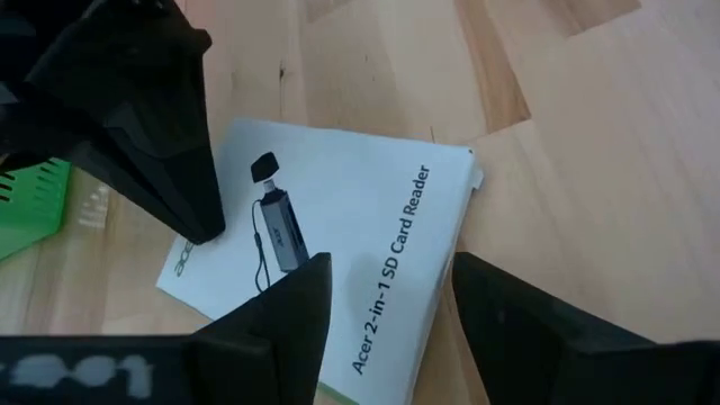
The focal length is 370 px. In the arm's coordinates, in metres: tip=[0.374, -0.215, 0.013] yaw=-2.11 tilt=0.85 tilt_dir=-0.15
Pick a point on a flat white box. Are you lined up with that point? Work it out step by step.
Flat white box: at (336, 236)
Spot straight below the gripper: (400, 272)
Error right in the image ≈ -0.022 m
Error up in the image ≈ 0.016 m
Image right, in the arm's axes = (cos(yaw), sin(yaw)) = (cos(-2.11), sin(-2.11)) = (-0.513, -0.858)
Image up, in the arm's axes = (-sin(yaw), cos(yaw)) = (0.858, -0.513)
Move = error right · image right + error up · image up = -0.022 · (-0.513, -0.858) + 0.016 · (0.858, -0.513) = (0.025, 0.011) m
Target = tip + move = (0.374, -0.215) + (0.025, 0.011) = (0.399, -0.204) m
Length of the move = √(0.025² + 0.011²) = 0.027 m
Lined up (within 0.02 m)? 0.027 ≥ 0.02, so no
